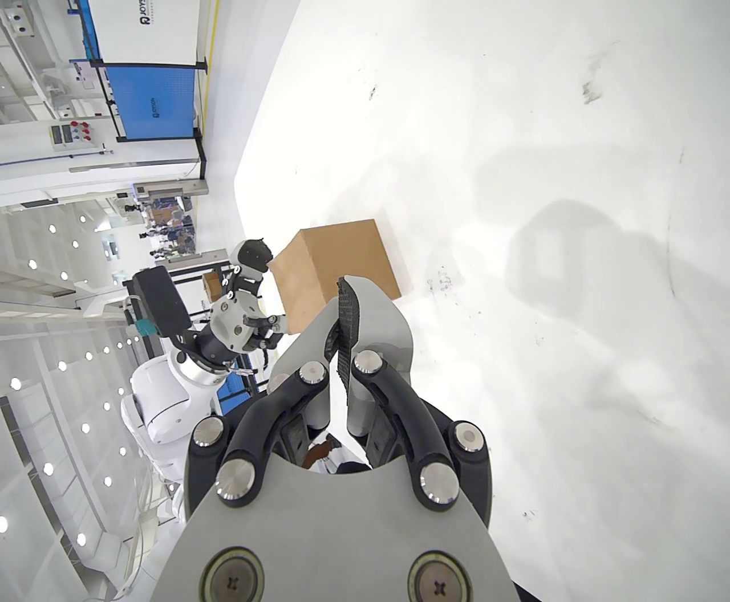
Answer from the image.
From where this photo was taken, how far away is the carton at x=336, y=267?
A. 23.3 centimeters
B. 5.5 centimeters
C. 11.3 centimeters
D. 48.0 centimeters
A. 23.3 centimeters
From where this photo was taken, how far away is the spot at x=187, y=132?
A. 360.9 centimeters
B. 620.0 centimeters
A. 360.9 centimeters
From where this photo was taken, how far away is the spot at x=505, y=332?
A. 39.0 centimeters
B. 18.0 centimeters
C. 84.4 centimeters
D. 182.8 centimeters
B. 18.0 centimeters
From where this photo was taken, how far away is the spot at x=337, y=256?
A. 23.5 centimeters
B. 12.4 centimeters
A. 23.5 centimeters
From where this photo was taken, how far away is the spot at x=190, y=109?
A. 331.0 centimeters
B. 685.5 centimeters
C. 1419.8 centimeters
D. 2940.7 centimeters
A. 331.0 centimeters
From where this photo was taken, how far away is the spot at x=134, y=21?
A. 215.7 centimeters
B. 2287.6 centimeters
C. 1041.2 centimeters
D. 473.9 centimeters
A. 215.7 centimeters
